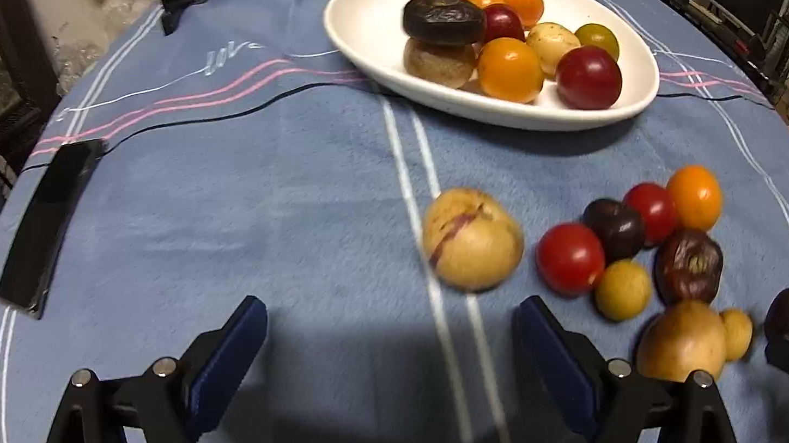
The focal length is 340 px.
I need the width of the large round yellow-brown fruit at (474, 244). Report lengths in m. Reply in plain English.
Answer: The width of the large round yellow-brown fruit at (474, 244) is 0.038 meters.
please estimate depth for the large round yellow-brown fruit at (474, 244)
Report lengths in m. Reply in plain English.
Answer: The large round yellow-brown fruit at (474, 244) appears at a camera distance of 0.108 meters.
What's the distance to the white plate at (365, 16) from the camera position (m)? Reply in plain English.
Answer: The white plate at (365, 16) is at a depth of 0.236 meters.
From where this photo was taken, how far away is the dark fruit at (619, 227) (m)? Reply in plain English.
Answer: Relative to the camera, the dark fruit at (619, 227) sits at a depth of 0.114 meters.
